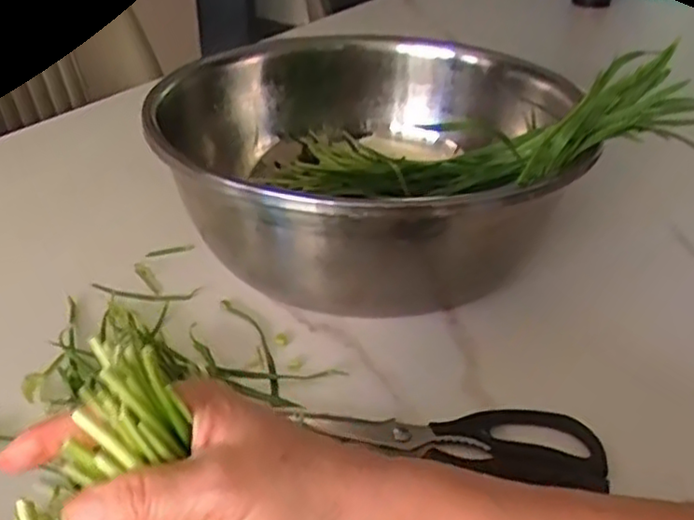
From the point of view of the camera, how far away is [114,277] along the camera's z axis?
570 mm

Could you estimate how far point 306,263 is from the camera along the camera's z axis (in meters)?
0.503

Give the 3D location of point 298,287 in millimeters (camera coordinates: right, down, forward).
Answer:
(-37, 21, 530)

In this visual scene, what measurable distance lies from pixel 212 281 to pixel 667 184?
393 millimetres

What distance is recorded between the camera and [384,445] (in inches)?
16.57

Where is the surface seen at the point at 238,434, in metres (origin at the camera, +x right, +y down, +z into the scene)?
(-0.043, 0.069, 0.273)

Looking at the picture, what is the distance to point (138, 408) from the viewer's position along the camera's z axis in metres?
0.266

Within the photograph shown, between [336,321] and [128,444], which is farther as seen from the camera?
[336,321]

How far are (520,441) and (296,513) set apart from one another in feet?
0.678

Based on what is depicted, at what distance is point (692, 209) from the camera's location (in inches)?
23.44

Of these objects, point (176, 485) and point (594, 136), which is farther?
point (594, 136)

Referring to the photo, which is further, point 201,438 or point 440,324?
point 440,324

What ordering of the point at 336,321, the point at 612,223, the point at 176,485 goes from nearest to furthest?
the point at 176,485 < the point at 336,321 < the point at 612,223

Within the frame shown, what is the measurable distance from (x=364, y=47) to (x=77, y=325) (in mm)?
353

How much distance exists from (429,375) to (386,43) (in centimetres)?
32.7

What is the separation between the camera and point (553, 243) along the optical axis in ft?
3.109

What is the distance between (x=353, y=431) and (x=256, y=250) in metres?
0.164

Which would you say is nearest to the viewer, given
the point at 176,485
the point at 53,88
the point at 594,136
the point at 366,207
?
the point at 176,485

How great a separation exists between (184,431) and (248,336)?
234 mm

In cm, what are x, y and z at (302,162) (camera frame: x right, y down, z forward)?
(-4.7, -10.4, 73.8)

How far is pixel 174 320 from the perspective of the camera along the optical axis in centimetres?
51.1

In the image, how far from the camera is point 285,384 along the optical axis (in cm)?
47.0

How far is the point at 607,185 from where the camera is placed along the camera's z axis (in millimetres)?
712
